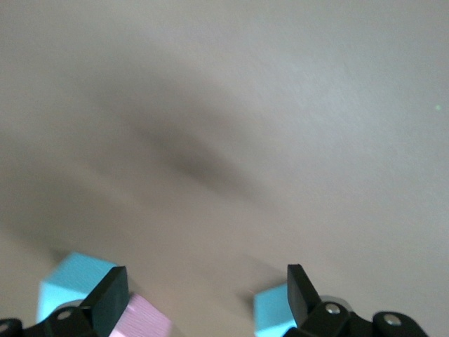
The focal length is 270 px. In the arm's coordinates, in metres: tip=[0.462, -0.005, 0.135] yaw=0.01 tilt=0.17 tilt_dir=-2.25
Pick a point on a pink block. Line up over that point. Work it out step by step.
Pink block: pixel (141, 319)
Going straight down, the gripper lands at: (228, 193)
Offset right in the image ≈ -0.104 m
Offset up in the image ≈ -0.153 m
Image right, in the arm's axes = (cos(yaw), sin(yaw)) = (cos(0.01), sin(0.01)) = (1.000, 0.010)
Image up, in the arm's axes = (-sin(yaw), cos(yaw)) = (-0.010, 1.000)
Move = offset right × image right + offset up × image up = -0.104 × (1.000, 0.010) + (-0.153) × (-0.010, 1.000) = (-0.102, -0.154) m
Target = tip + move = (0.462, -0.005) + (-0.102, -0.154) = (0.360, -0.159) m
Length of the move = √((-0.102)² + (-0.154)²) = 0.185 m
Lined up to begin with (within 0.02 m)? 0.185 ≥ 0.02, so no
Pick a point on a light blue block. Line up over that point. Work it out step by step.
Light blue block: pixel (75, 277)
Going straight down, the gripper lands at: (228, 193)
Offset right in the image ≈ -0.164 m
Offset up in the image ≈ -0.085 m
Image right, in the arm's axes = (cos(yaw), sin(yaw)) = (cos(0.01), sin(0.01)) = (1.000, 0.010)
Image up, in the arm's axes = (-sin(yaw), cos(yaw)) = (-0.010, 1.000)
Move = offset right × image right + offset up × image up = -0.164 × (1.000, 0.010) + (-0.085) × (-0.010, 1.000) = (-0.163, -0.087) m
Target = tip + move = (0.462, -0.005) + (-0.163, -0.087) = (0.299, -0.092) m
Length of the move = √((-0.163)² + (-0.087)²) = 0.185 m
Lined up to begin with (within 0.02 m)? 0.185 ≥ 0.02, so no
